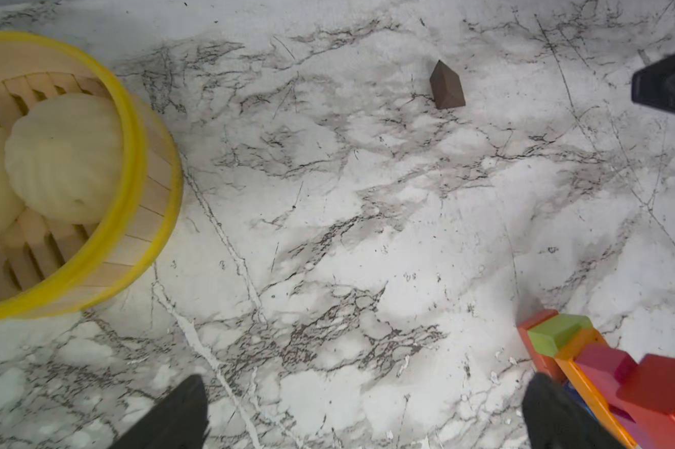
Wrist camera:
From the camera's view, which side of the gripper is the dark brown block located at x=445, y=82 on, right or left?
Right
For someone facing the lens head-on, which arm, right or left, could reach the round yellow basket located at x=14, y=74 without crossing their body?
Right
